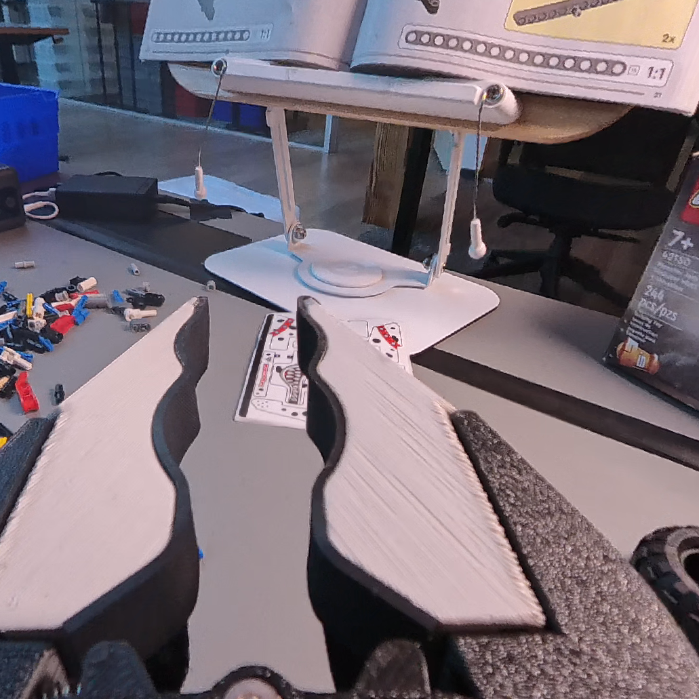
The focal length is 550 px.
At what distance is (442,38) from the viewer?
1.099 ft

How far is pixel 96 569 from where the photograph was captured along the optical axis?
0.208ft

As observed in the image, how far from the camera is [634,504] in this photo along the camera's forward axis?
29.7 centimetres

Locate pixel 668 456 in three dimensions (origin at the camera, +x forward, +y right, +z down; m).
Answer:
(0.337, 0.171, 0.061)

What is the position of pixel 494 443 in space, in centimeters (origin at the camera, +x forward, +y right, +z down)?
(9.4, 2.2, 1.6)

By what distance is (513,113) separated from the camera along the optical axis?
1.119ft

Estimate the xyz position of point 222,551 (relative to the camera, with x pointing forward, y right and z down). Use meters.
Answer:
(0.230, -0.058, 0.089)

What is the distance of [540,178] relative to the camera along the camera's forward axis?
193.6 cm

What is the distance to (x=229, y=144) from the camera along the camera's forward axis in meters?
4.197

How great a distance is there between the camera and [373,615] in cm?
7.0

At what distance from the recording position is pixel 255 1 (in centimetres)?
38.3

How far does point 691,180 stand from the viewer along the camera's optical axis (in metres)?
0.355
